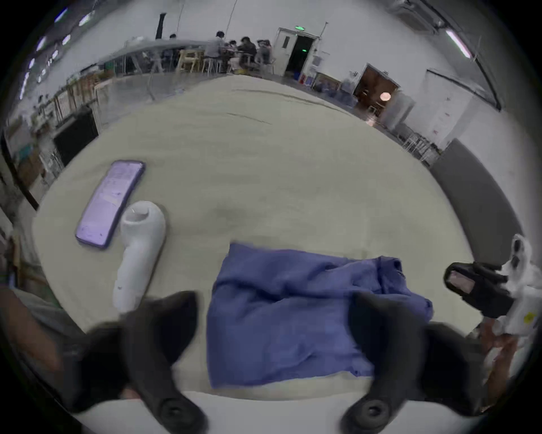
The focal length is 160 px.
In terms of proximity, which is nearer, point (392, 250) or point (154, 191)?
point (154, 191)

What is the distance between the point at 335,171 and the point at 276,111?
323mm

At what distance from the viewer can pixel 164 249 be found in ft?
0.537

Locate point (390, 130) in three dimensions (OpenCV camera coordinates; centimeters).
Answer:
(468.0, -341.7, 458.3)

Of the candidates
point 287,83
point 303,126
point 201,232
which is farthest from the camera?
point 287,83

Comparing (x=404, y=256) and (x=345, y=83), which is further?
(x=345, y=83)

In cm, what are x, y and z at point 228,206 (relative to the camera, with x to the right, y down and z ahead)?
(-6.1, -1.5, 22.3)

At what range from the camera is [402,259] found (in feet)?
0.842

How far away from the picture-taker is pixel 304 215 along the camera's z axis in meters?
0.251

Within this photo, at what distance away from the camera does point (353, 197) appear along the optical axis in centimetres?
31.5

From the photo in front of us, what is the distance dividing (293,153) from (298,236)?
211 millimetres

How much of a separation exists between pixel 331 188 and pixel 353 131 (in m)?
0.558

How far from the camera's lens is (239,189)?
0.245m

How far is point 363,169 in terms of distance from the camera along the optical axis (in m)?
0.411

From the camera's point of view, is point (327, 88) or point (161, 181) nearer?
point (161, 181)

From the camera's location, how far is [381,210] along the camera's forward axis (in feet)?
1.064

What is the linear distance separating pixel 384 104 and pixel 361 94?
1170 millimetres

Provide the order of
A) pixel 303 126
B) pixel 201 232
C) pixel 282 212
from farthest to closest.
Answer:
pixel 303 126, pixel 282 212, pixel 201 232

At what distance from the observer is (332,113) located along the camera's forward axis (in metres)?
0.730

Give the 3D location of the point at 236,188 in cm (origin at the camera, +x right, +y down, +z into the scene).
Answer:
(-5.5, -4.6, 24.5)

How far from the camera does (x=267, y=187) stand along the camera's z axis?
0.865 feet

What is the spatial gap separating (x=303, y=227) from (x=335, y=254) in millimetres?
63

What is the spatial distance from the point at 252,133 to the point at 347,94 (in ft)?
20.591
